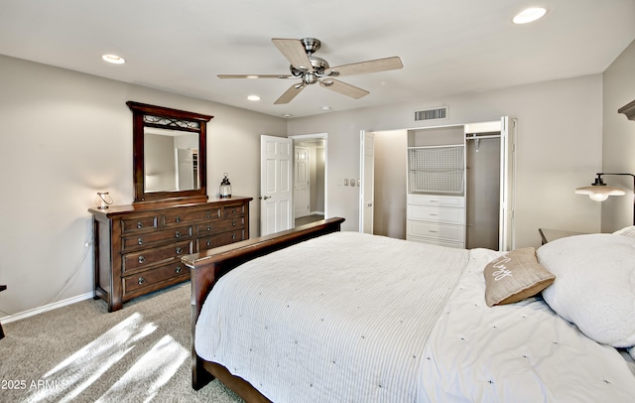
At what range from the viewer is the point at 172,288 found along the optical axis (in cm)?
352

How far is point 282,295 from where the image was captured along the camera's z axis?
1489mm

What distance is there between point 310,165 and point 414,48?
6.49 m

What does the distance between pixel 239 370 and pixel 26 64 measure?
348 cm

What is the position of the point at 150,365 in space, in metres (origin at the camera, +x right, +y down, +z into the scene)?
(-1.20, 1.18, 2.08)

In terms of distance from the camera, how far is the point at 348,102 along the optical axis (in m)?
4.37

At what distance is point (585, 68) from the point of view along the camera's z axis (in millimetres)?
2977

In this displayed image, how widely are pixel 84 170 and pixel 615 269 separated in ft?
14.1

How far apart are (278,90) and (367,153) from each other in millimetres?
1595

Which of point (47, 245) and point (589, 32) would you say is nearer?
point (589, 32)

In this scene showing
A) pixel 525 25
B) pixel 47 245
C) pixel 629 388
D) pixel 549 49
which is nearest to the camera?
pixel 629 388

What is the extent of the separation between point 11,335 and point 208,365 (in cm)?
207

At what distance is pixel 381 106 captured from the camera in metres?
4.56

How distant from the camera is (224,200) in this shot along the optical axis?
4062mm

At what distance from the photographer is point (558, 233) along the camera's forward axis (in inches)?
114

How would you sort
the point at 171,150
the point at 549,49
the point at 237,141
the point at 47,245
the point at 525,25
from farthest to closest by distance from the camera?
the point at 237,141
the point at 171,150
the point at 47,245
the point at 549,49
the point at 525,25

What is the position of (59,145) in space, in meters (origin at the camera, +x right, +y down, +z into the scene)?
(-2.68, -0.58, 2.99)

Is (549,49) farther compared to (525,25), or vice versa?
(549,49)

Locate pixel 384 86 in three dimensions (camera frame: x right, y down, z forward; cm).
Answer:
(83, -143, 359)

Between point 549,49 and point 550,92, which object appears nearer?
point 549,49

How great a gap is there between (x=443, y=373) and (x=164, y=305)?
9.73ft

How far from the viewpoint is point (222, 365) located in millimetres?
1699

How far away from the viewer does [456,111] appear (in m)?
3.93
